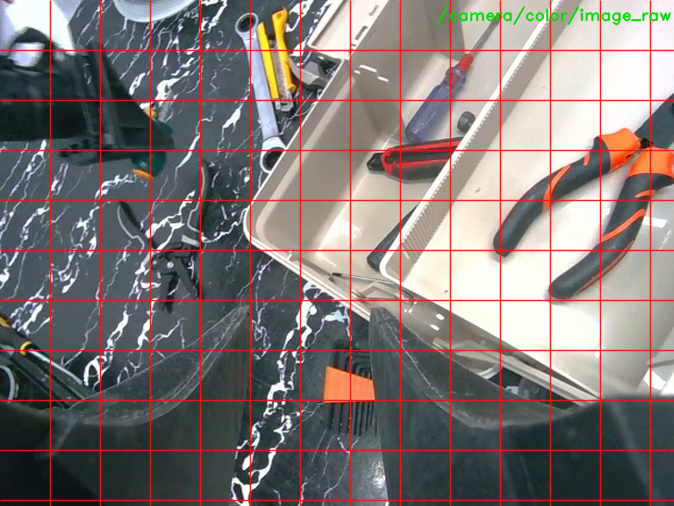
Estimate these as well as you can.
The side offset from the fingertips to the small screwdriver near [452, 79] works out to 14.0 cm right.
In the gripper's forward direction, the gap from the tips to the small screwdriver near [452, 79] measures 31.4 cm.
